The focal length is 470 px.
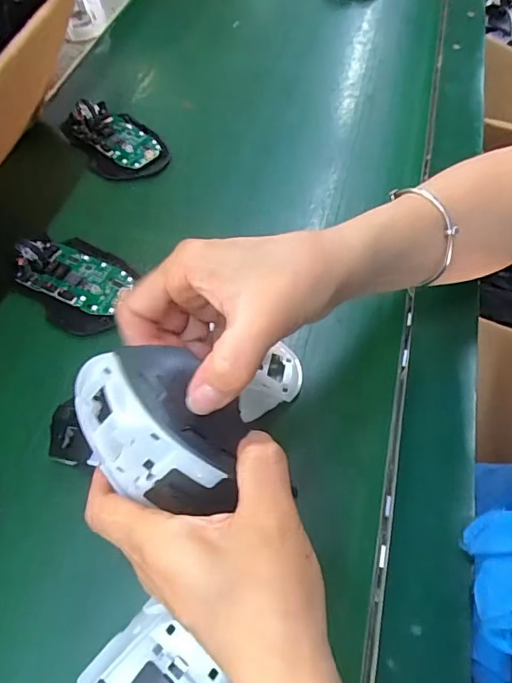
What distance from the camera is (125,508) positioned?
205 mm

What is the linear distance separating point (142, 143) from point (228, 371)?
0.350 metres

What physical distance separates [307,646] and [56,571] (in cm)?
17.2

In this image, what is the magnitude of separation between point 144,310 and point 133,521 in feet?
0.315

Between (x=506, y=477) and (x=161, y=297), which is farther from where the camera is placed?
(x=506, y=477)

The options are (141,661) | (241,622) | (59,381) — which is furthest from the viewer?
(59,381)

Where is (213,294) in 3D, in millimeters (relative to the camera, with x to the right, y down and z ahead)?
(-20, -22, 221)

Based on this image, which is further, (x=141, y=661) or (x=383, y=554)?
(x=383, y=554)

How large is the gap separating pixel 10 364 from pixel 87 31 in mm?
446

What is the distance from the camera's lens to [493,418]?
1.725 feet

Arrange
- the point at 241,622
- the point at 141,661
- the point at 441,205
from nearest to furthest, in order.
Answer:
1. the point at 241,622
2. the point at 141,661
3. the point at 441,205

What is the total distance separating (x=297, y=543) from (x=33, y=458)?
7.99 inches

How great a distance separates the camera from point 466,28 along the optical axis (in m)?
0.588

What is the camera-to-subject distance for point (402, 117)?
0.590 m

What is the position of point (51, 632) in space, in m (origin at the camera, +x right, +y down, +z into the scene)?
(-0.112, 0.160, 0.260)

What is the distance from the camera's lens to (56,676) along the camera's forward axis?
0.249m

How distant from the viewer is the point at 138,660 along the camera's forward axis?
0.742 feet

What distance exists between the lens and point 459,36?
0.575 meters

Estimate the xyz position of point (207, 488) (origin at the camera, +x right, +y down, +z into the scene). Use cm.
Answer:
(-2.1, 6.4, 20.5)

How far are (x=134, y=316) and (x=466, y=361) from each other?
24.6cm

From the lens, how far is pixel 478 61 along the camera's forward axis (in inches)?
21.38

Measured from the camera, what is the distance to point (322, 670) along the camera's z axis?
0.170 meters

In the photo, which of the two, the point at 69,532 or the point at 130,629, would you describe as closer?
the point at 130,629
